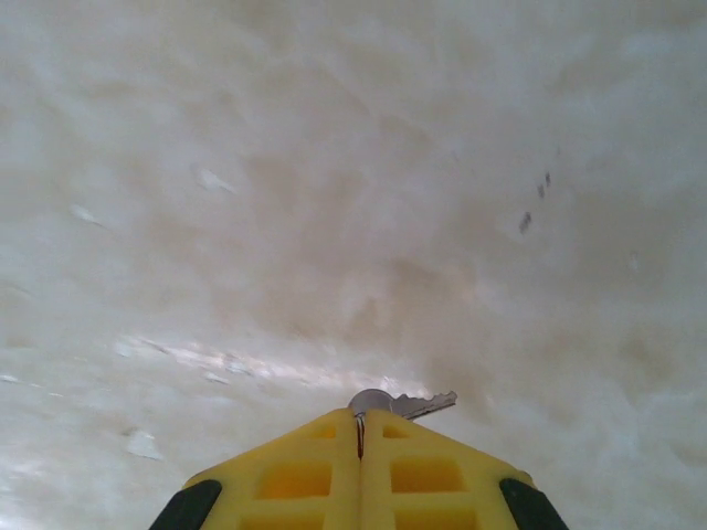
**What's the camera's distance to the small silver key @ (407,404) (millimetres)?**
About 161 millimetres from the camera.

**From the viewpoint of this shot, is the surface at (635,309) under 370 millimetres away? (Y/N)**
Y

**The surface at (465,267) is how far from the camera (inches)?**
Depth: 6.2 inches.

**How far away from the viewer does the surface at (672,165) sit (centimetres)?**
14.4 centimetres or so.

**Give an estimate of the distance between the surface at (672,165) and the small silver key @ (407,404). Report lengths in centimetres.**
~12.3 centimetres

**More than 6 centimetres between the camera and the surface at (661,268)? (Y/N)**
Y

